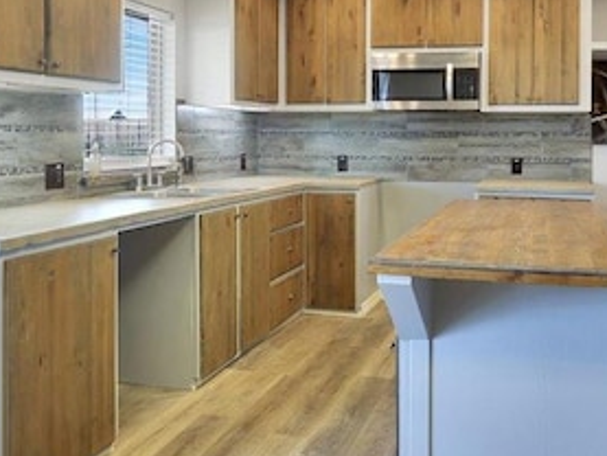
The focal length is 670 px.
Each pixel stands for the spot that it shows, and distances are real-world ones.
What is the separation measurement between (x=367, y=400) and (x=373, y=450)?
49cm

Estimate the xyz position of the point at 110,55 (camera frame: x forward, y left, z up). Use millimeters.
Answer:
(3012, 829, 762)

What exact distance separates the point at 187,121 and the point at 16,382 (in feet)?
7.74

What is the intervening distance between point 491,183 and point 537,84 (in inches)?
29.0

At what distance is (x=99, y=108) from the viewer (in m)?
3.61

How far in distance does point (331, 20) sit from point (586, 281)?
3.59 metres

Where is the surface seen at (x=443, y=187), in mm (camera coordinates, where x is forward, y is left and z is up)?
(4906, -1049, 304)

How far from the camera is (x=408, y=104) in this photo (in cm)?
454

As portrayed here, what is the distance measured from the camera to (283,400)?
3276 mm

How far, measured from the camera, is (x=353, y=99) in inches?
187

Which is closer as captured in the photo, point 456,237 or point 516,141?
point 456,237

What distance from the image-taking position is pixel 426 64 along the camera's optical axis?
4491mm

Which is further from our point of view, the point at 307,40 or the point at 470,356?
the point at 307,40

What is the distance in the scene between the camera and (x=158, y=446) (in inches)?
114

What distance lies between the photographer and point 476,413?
201cm

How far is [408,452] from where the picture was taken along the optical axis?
82.4 inches

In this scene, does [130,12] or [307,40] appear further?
[307,40]

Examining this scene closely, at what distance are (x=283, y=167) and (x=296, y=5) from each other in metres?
1.25

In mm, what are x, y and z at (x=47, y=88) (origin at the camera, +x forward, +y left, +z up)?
(2805, 1009, 568)

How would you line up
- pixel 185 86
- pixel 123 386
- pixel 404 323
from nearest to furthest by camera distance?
pixel 404 323 < pixel 123 386 < pixel 185 86

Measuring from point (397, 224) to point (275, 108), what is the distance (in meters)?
1.26

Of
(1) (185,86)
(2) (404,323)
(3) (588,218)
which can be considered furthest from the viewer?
(1) (185,86)

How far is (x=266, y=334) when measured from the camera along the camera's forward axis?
13.5 feet
